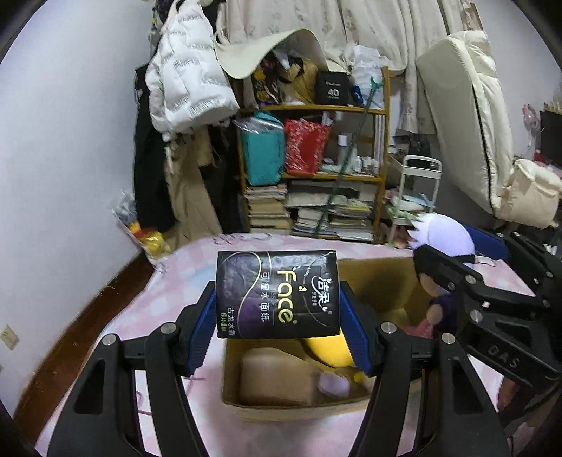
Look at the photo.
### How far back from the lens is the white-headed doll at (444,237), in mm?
117 mm

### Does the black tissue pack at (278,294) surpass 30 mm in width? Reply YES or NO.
YES

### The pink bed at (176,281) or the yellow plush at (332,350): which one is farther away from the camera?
The pink bed

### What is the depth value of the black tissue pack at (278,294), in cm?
10.2 cm

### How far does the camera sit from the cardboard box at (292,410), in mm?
102 mm

